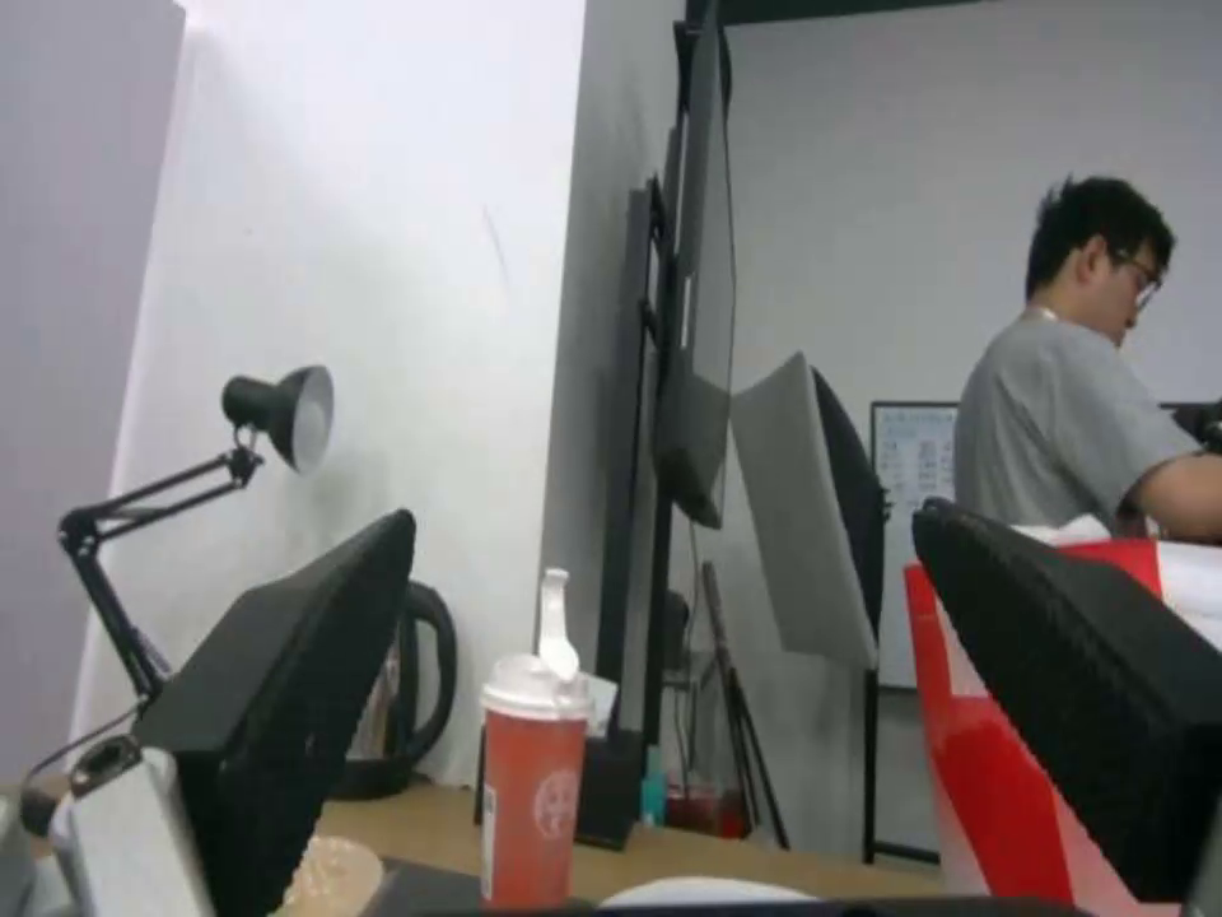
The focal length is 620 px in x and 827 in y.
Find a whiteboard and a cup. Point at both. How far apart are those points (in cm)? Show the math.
Whiteboard: pixel (910, 431), depth ≈ 266.2 cm
Cup: pixel (536, 711), depth ≈ 44.0 cm
Gap across the image ≈ 136.9 cm
Depth gap = 266.2 - 44.0 = 222.2 cm
Straight-line distance = sqrt(gap across the image^2 + depth gap^2) = sqrt(136.9^2 + 222.2^2) = 261.0 cm
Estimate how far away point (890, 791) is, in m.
2.975
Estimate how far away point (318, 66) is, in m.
1.186
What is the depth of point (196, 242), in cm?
119.9
